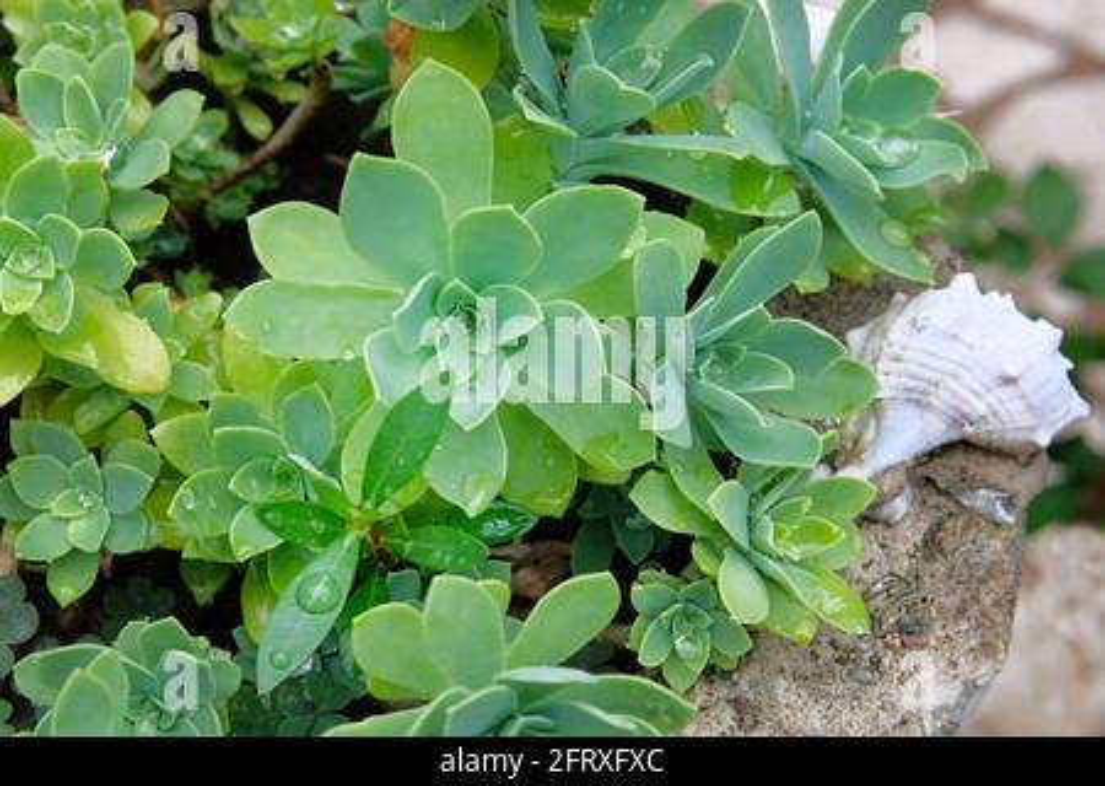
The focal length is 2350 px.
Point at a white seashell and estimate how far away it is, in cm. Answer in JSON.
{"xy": [961, 379], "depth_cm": 78.1}
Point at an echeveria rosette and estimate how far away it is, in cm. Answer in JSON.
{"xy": [448, 273], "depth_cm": 69.0}
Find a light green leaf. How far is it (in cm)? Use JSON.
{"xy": [310, 318], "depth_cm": 69.8}
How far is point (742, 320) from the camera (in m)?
0.714
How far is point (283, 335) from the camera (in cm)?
69.6
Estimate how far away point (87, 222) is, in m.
0.746
